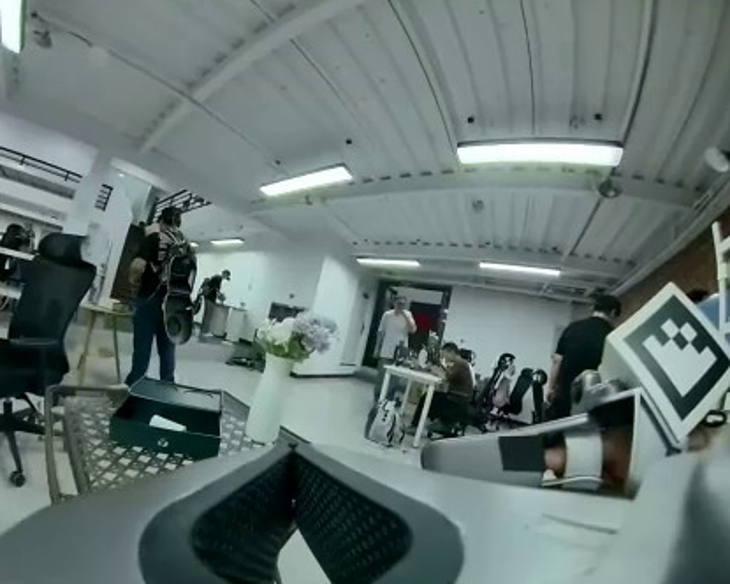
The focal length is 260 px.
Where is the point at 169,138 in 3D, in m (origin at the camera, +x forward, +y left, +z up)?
(2.532, 2.300, 2.040)

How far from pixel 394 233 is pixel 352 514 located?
4.766m

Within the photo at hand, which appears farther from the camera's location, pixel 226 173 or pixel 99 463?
pixel 226 173

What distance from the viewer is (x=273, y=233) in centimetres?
504.4

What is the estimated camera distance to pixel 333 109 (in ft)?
7.211

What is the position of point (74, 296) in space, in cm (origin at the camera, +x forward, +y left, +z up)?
(82.0, 140.1, 1.9)

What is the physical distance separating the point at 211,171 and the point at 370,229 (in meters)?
2.751

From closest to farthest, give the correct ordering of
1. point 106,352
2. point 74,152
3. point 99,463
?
point 99,463, point 106,352, point 74,152

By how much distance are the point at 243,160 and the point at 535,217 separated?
376.8cm

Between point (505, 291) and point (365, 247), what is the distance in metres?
2.890

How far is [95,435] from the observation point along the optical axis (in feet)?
1.049

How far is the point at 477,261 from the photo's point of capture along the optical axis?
4.448 metres

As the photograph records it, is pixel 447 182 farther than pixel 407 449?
Yes

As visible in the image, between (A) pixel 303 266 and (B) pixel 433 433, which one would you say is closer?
(B) pixel 433 433

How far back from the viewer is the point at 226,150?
9.333 feet

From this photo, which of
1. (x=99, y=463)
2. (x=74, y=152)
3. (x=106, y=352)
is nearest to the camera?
(x=99, y=463)

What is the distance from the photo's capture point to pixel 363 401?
4.089 metres

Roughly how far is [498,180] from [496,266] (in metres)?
1.865

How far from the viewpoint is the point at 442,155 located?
102.85 inches

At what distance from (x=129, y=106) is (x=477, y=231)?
4767 mm

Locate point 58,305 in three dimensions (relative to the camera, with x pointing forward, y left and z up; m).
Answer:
(0.765, 1.478, -0.022)

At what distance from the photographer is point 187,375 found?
2.765 m

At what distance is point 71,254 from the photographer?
851 millimetres
